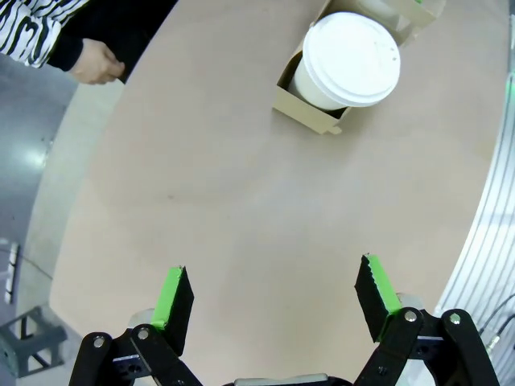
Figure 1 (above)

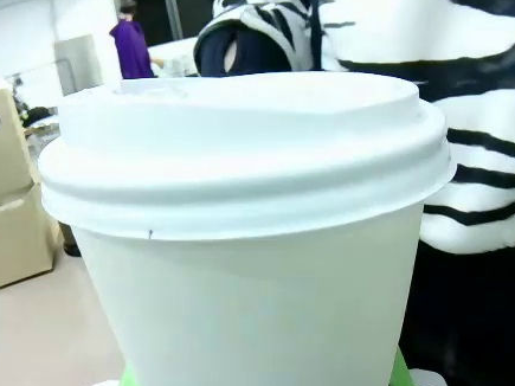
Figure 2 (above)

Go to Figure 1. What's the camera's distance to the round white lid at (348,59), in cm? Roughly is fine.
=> roughly 23 centimeters
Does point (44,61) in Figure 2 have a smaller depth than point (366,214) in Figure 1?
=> no
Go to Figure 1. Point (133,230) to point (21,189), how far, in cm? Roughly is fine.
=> roughly 186 centimeters
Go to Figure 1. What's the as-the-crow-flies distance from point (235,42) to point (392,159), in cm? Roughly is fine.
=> roughly 30 centimeters
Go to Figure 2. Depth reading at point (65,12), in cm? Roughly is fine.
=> roughly 528 centimeters
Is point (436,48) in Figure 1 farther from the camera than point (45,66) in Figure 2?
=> no
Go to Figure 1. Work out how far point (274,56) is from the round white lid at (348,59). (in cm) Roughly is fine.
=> roughly 21 centimeters
